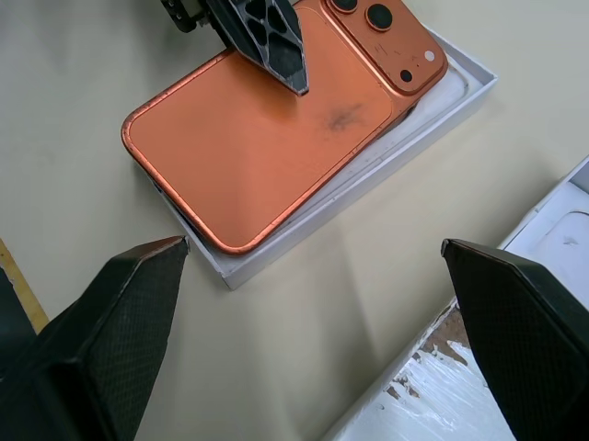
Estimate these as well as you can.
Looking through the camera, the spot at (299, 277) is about 162 millimeters away.
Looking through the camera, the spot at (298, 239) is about 165 millimeters away.
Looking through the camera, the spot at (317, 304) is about 157 millimeters away.
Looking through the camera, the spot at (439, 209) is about 175 millimeters away.
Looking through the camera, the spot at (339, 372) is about 143 millimeters away.
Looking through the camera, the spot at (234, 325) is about 155 millimeters away.
